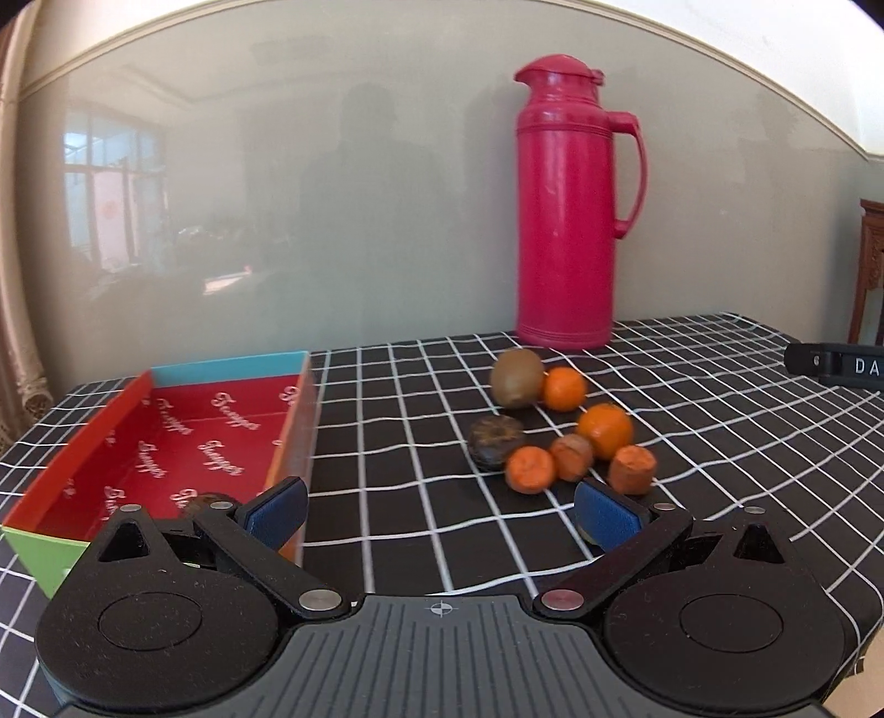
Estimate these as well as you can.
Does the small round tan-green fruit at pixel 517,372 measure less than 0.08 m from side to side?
yes
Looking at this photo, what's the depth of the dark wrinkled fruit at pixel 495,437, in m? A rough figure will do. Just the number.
0.27
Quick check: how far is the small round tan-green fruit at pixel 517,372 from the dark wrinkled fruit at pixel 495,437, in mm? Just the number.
88
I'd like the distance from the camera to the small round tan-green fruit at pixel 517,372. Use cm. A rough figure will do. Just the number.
34
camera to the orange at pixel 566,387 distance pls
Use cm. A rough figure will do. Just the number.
34
